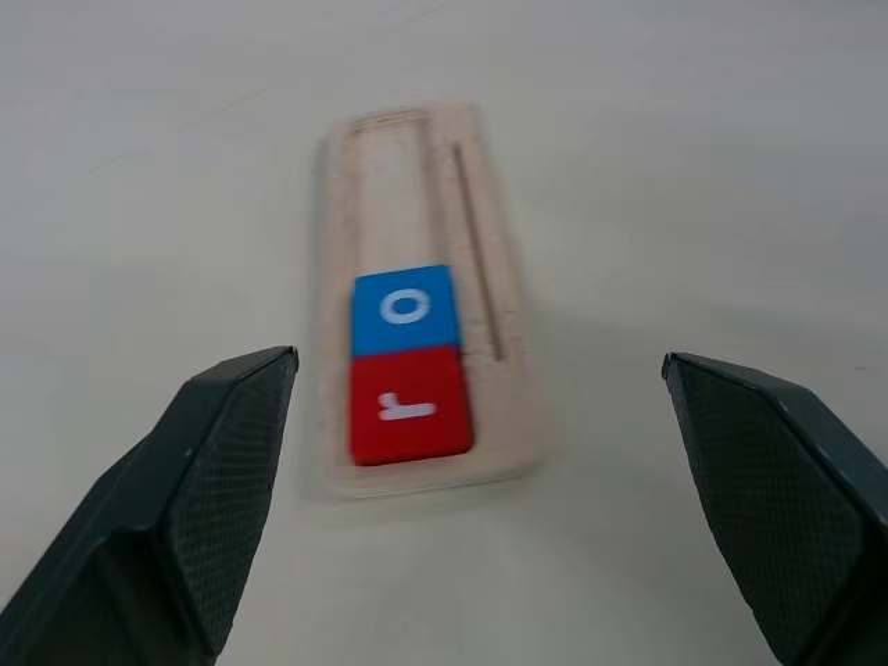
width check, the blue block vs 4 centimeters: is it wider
No.
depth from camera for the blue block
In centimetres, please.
15.5 centimeters.
